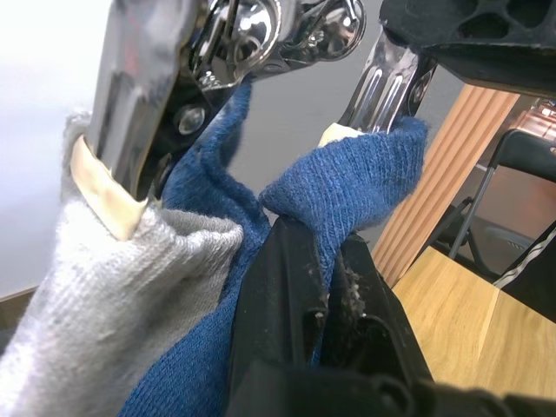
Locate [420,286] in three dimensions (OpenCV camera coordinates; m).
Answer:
(0.154, 0.085, 0.375)

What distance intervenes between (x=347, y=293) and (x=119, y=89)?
0.07 metres

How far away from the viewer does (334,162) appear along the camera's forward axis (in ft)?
0.26

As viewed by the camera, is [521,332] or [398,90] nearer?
[398,90]

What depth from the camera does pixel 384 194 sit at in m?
0.08

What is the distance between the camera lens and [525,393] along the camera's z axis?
281 mm

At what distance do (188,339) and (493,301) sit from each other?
0.40m

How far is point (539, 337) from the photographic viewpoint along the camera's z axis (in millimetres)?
338

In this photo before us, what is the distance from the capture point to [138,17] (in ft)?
0.24

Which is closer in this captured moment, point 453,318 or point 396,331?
point 396,331

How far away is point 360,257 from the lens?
0.07 meters

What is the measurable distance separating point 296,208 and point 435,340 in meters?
0.30

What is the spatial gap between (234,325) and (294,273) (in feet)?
0.05

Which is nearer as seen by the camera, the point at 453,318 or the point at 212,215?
the point at 212,215

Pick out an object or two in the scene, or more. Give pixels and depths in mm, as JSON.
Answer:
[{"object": "metal clip", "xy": [130, 130], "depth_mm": 71}, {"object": "blue sock", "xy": [353, 188], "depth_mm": 77}]

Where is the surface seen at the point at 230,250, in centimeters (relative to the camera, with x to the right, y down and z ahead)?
(-1.2, 1.0, 8.4)

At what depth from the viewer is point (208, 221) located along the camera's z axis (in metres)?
0.08

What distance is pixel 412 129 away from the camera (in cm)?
8.7
